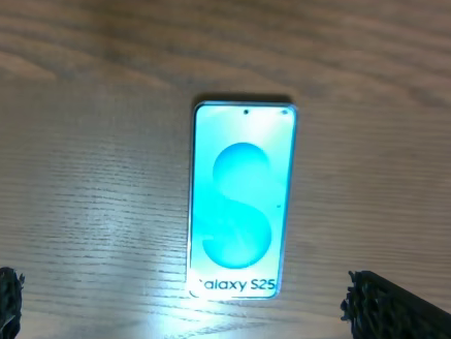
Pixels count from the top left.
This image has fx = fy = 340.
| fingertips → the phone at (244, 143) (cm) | 14 |
